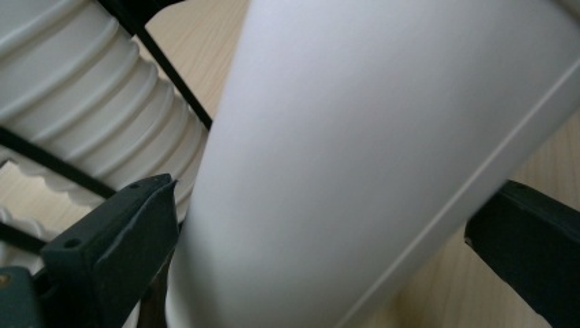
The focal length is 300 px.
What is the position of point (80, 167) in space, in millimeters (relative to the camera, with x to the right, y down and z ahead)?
(-98, 1, 137)

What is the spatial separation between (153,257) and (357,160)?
2.28 inches

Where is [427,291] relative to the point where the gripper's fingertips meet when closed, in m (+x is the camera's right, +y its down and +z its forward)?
(0.051, 0.049, 0.016)

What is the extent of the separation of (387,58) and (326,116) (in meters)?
0.017

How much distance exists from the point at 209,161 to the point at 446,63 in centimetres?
6.3

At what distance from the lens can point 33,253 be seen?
4.54 inches

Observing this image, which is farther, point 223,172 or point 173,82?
point 173,82

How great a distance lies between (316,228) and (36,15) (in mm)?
133

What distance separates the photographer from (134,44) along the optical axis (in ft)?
0.515

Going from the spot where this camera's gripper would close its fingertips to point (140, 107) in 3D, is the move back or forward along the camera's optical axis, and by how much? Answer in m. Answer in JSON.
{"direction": "forward", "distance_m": 0.035}

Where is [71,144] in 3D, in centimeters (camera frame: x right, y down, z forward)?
(-9.7, -0.9, 13.1)

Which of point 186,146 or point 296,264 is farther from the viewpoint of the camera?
point 186,146

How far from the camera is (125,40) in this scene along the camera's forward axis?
0.151 metres

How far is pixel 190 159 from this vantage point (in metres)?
0.176

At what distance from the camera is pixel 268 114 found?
0.069 meters

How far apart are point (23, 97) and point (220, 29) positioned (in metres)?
0.324

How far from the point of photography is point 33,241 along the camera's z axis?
0.385ft

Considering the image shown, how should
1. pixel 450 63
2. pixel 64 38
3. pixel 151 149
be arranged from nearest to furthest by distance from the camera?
pixel 450 63
pixel 64 38
pixel 151 149

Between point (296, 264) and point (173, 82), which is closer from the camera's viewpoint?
point (296, 264)

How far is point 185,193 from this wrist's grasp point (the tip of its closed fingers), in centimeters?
9.6

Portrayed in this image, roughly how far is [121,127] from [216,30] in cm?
30.8

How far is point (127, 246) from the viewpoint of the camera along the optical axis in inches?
2.57

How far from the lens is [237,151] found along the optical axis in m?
0.076

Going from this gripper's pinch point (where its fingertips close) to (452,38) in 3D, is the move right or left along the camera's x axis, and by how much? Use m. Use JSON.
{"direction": "right", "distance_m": 0.021}

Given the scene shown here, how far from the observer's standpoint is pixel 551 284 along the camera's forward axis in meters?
0.063

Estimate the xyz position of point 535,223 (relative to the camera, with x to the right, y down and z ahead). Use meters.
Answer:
(0.054, 0.013, 0.065)

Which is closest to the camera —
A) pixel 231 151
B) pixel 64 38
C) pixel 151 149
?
pixel 231 151
